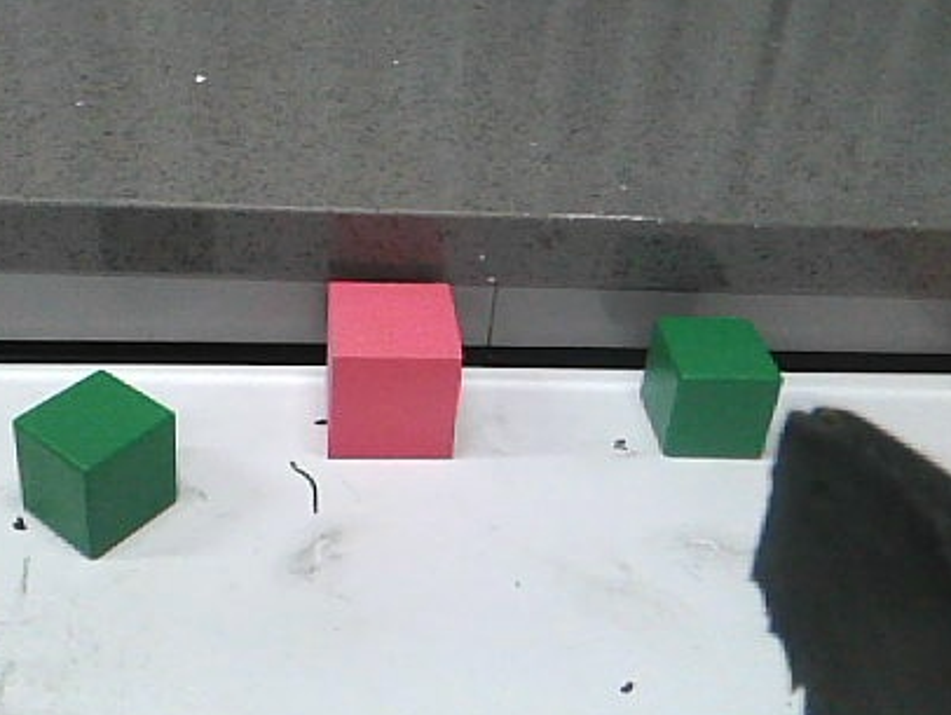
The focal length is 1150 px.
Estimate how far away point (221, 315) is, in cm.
58.2
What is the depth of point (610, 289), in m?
0.581
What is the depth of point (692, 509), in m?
0.521
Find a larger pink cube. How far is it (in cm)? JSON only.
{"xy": [392, 331], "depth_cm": 52.2}
